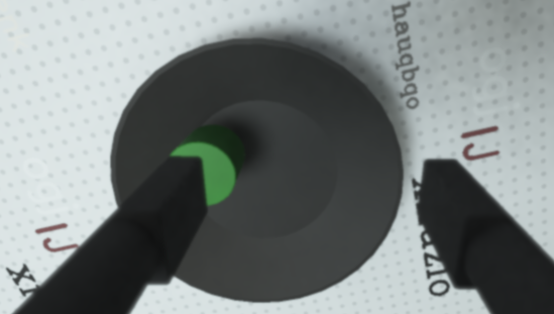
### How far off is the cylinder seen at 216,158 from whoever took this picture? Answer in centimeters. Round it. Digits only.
19

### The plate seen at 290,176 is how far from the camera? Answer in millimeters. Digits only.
227

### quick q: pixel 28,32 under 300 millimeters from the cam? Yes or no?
yes

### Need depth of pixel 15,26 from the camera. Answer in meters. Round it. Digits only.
0.21

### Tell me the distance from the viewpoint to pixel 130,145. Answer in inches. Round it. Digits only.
8

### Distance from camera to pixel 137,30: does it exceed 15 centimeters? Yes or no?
yes

